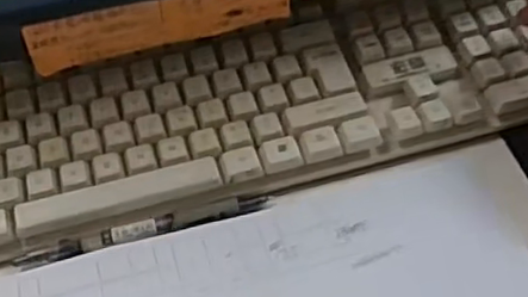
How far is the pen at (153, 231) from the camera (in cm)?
42.6
